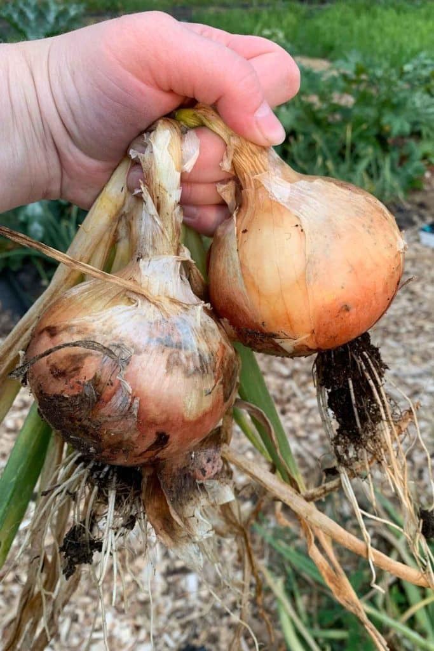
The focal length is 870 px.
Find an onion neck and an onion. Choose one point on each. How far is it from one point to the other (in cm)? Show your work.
Onion neck: pixel (159, 195), depth ≈ 42.1 cm
Onion: pixel (137, 337), depth ≈ 37.1 cm
Difference across the image ≈ 6.8 cm
Depth difference = 42.1 - 37.1 = 5.0 cm
Straight-line distance = √(difference across the image² + depth difference²) = √(6.8² + 5.0²) = 8.4 cm
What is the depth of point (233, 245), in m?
0.408
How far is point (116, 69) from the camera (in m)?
0.431
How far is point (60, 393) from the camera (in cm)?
36.7
